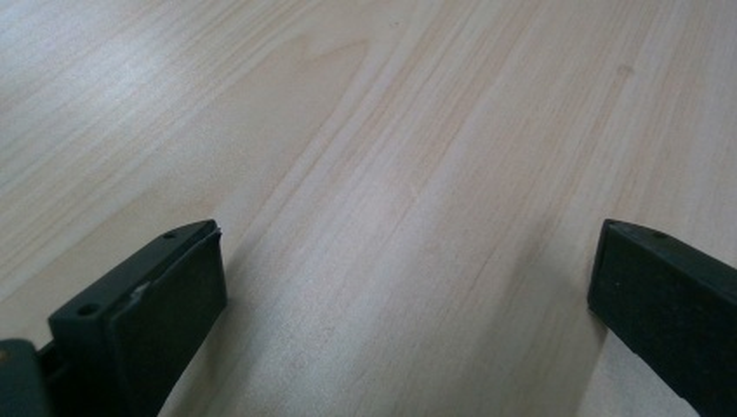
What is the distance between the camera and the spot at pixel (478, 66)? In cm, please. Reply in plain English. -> From the lens, the spot at pixel (478, 66) is about 13.5 cm away.
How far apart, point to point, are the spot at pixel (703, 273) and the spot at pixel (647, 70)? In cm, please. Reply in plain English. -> The distance separating the spot at pixel (703, 273) and the spot at pixel (647, 70) is roughly 10.5 cm.
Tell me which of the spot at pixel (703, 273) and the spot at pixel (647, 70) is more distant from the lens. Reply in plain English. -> In terms of distance to the camera, between the spot at pixel (703, 273) and the spot at pixel (647, 70) the larger belongs to the spot at pixel (647, 70).
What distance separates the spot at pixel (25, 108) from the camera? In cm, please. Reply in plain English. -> Seen from the camera, the spot at pixel (25, 108) lies at a depth of 12.7 cm.
